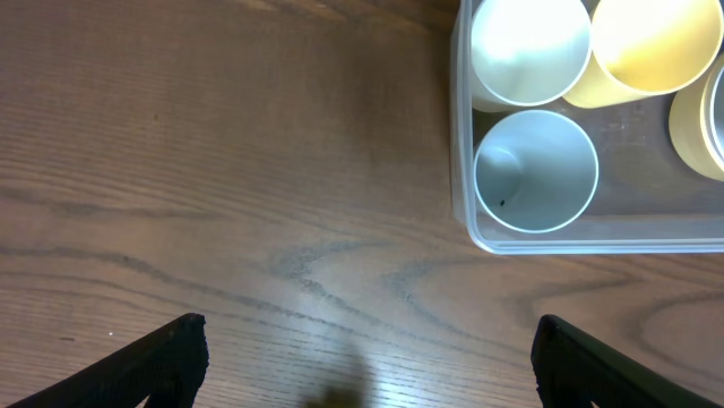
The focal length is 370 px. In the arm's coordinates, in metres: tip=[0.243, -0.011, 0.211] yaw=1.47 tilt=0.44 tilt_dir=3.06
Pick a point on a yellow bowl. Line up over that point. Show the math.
Yellow bowl: pixel (654, 35)
Where the gripper would land: (364, 240)
Gap right in the image: about 0.190 m
Gap up in the image: about 0.146 m
Image right, in the arm's axes = (cos(yaw), sin(yaw)) = (cos(1.47), sin(1.47)) = (0.101, 0.995)
Image up, in the arm's axes = (-sin(yaw), cos(yaw)) = (-0.995, 0.101)
Move = gap right * image right + gap up * image up = 0.190 * (0.101, 0.995) + 0.146 * (-0.995, 0.101) = (-0.126, 0.204) m
Target = tip + move = (0.243, -0.011) + (-0.126, 0.204) = (0.117, 0.193) m
Length of the move = sqrt((-0.126)^2 + 0.204^2) = 0.240 m
Lined up before moving (within 0.02 m)? 0.240 >= 0.02, so no
